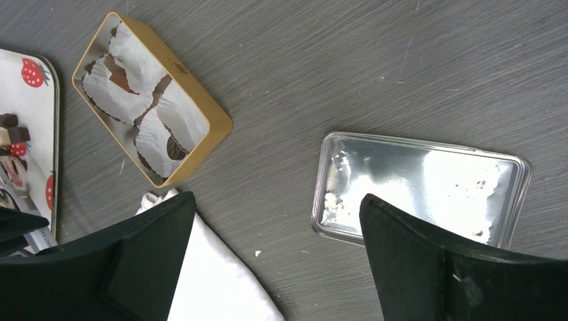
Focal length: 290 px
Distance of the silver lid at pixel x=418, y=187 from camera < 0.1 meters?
no

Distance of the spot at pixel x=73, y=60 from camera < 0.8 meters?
yes

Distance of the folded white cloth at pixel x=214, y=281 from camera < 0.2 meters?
no

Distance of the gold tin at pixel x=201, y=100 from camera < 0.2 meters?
no

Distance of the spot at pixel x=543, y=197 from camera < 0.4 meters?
yes

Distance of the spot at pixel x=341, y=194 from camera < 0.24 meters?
no

